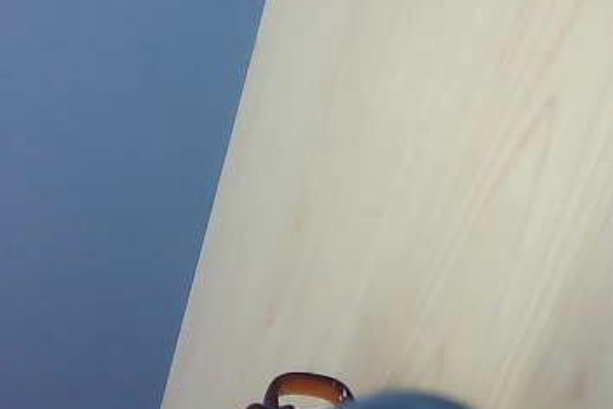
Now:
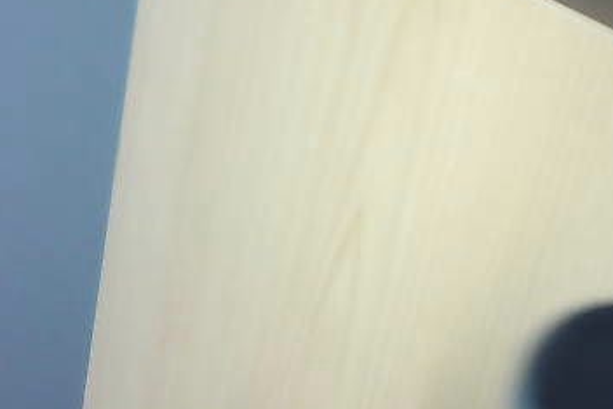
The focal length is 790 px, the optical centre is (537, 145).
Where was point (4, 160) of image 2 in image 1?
[108, 58]
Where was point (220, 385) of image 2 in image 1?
[367, 262]
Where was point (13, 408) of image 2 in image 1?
[92, 293]
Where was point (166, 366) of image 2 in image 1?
[301, 245]
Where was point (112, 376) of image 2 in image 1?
[234, 256]
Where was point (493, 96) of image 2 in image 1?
out of view
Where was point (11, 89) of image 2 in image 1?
out of view
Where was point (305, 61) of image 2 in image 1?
out of view
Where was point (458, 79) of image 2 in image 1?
out of view
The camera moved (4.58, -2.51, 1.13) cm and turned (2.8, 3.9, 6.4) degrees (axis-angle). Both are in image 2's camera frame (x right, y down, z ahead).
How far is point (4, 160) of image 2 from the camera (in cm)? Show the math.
In image 1: (108, 58)
Lens distortion: small
Without the rotation = (108, 58) rotated by (-2.8, -3.9, -6.4) degrees = (32, 147)
Shift in x = 32 - 4 = 28 px
Pixels from centre = 32 - 537 = -505 px
Depth = (focal length × move right - pixels from centre × move ahead) / shift = (790 × 4.58 - (-505) × 1.13) / 28 = (3618.2 - (-570.65)) / 28 = 4188.85 / 28 = 149.6 cm
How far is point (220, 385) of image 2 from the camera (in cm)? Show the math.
In image 1: (367, 262)
Lens distortion: small
Without the rotation = (367, 262) rotated by (-2.8, -3.9, -6.4) degrees = (325, 326)
Shift in x = 325 - 220 = 105 px
Pixels from centre = 325 - 537 = -212 px
Depth = (focal length × move right - pixels from centre × move ahead) / shift = (790 × 4.58 - (-212) × 1.13) / 105 = (3618.2 - (-239.56)) / 105 = 3857.76 / 105 = 36.7 cm
